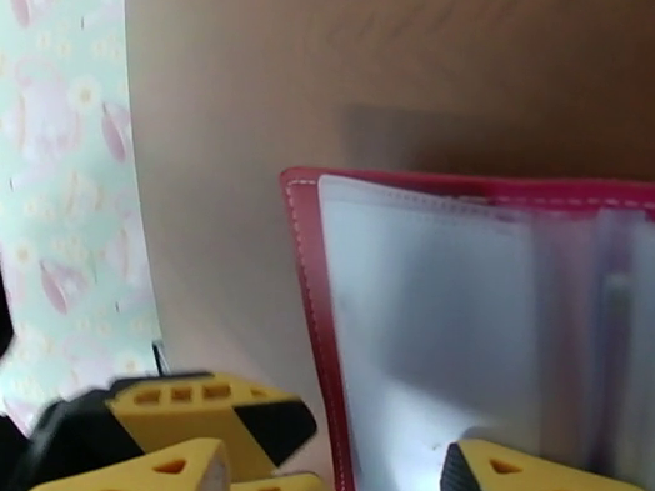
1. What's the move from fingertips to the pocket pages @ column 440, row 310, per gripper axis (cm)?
Right by 1.2 cm, up by 2.3 cm and forward by 1.4 cm.
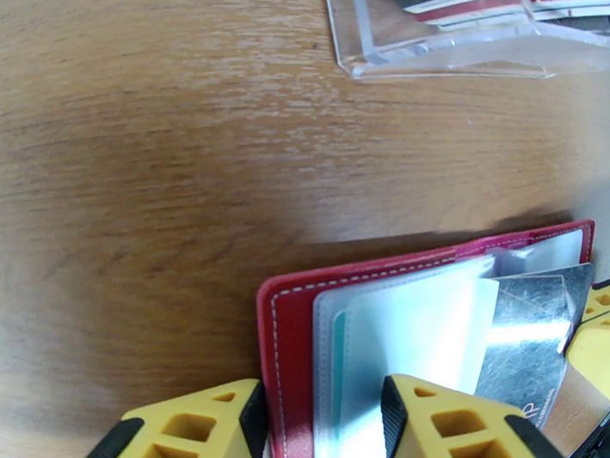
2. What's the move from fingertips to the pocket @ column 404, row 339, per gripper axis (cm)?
Right by 1.8 cm, up by 1.0 cm and forward by 0.7 cm.
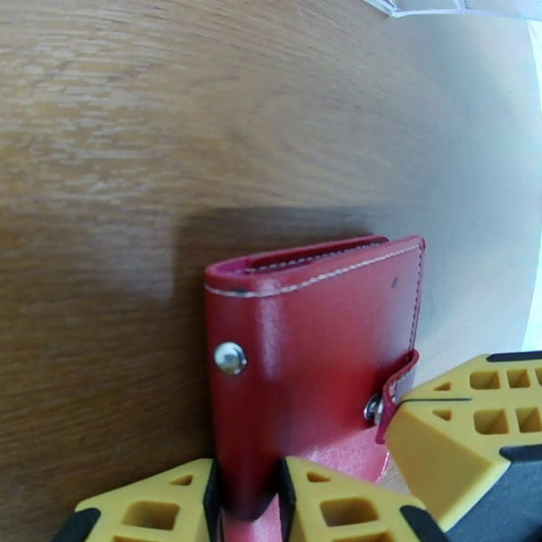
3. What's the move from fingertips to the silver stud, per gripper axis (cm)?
Left by 0.7 cm, up by 4.1 cm and back by 0.4 cm.
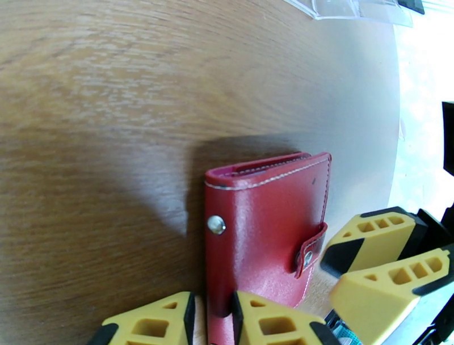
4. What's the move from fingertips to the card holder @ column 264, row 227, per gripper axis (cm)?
Right by 1.5 cm, up by 3.0 cm and forward by 0.9 cm.
